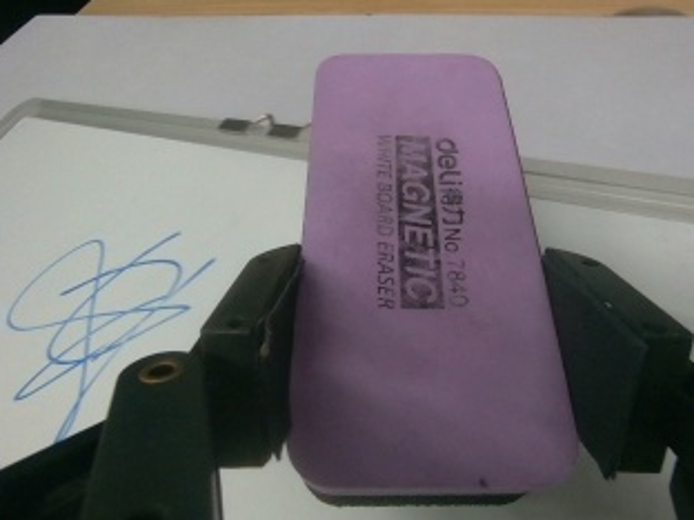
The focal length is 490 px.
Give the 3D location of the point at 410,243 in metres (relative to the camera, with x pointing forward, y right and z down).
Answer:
(0.096, 0.013, -0.003)

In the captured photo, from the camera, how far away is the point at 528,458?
76 mm

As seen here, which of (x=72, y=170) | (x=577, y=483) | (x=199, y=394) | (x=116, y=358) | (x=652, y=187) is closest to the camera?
(x=199, y=394)

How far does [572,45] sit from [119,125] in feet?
0.849

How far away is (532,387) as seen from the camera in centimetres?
8.1

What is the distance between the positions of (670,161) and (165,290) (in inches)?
8.20

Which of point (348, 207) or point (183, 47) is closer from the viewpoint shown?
point (348, 207)

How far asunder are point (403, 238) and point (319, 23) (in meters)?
0.266

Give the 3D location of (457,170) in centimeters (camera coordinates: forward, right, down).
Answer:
(10.7, 2.5, -2.0)

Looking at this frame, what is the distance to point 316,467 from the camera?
78 mm

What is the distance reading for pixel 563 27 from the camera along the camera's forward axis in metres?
0.236

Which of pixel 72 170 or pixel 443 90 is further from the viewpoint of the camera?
pixel 72 170

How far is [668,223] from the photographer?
151 mm

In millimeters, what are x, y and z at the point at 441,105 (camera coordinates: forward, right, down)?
(123, 24, -40)

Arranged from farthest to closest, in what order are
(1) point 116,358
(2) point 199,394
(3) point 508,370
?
(1) point 116,358
(3) point 508,370
(2) point 199,394

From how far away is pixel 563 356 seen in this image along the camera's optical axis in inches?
3.29

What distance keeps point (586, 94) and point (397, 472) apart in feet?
0.637

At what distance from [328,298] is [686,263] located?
0.119 metres

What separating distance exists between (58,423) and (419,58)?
18.7cm

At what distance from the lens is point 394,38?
0.907 feet

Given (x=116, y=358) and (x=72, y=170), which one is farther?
(x=72, y=170)

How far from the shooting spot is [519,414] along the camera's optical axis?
79mm

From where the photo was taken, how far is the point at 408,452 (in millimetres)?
78
